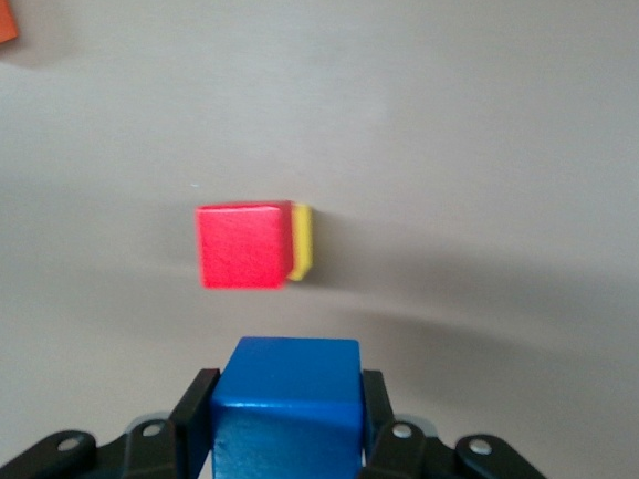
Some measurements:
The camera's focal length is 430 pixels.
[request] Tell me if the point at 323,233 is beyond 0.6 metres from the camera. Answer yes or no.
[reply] no
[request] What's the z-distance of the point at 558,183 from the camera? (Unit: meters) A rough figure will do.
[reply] 0.30 metres
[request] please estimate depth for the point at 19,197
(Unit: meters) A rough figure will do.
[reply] 0.37 metres
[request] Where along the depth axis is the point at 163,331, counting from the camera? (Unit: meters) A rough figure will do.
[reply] 0.37 metres
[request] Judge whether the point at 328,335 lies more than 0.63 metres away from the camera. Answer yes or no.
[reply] no
